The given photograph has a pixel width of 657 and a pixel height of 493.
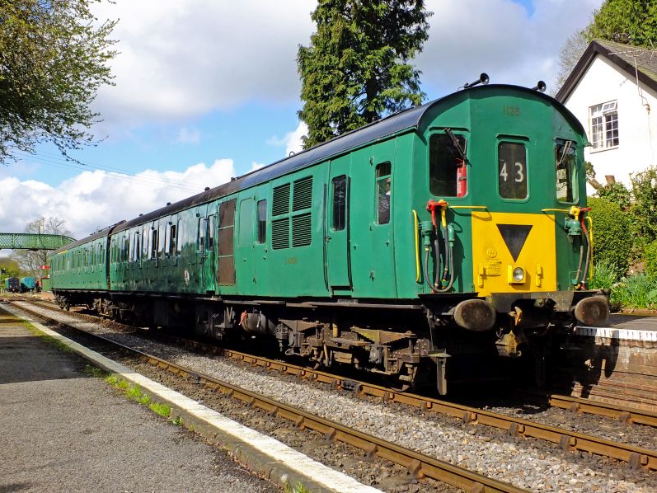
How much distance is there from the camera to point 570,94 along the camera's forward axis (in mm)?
23225

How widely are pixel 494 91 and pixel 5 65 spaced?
13.5m

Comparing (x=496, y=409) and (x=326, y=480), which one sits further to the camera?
(x=496, y=409)

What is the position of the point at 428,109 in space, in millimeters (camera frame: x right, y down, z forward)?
(1170, -1611, 7423)

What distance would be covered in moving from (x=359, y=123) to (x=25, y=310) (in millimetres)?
22374

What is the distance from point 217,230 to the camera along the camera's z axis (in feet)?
44.1

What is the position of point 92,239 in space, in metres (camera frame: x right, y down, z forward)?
(-9.87, -0.29, 26.48)

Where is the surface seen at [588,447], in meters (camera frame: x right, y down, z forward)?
(2.43, 1.87, 5.90)

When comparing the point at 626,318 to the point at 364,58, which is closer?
the point at 626,318

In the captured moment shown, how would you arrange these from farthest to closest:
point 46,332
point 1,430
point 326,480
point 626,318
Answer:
point 46,332 → point 626,318 → point 1,430 → point 326,480

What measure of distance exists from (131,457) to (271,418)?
2.13 meters

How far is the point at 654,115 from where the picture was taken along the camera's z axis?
19.7 m

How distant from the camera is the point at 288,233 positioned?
10.2 metres

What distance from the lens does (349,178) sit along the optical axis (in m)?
8.61

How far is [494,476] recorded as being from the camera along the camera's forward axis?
535 centimetres

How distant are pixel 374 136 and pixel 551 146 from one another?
224cm

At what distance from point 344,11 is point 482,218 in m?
20.3

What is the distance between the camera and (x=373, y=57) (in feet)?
81.2

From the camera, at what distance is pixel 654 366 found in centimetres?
771

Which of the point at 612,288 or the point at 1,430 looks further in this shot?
the point at 612,288

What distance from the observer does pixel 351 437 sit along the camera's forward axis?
629 cm

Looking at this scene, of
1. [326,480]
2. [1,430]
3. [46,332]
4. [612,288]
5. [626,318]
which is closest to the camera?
[326,480]

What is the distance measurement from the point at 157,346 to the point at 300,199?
7846mm
